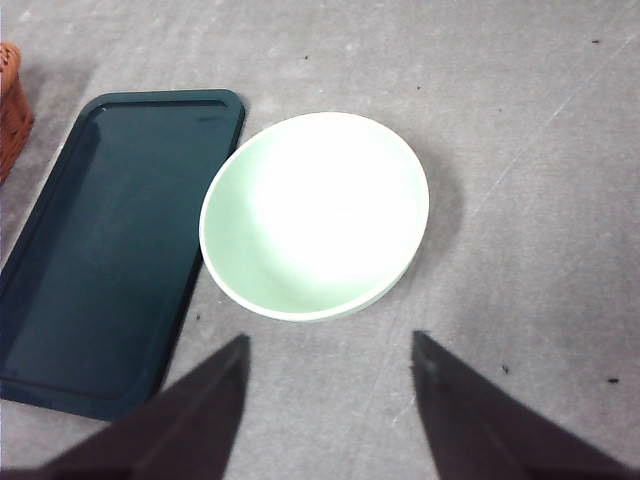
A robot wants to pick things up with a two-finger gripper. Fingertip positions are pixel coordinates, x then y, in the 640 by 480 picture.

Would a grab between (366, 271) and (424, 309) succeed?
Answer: Yes

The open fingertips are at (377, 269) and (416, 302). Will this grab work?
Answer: Yes

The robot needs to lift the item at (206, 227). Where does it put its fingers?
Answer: [[373, 264], [428, 300]]

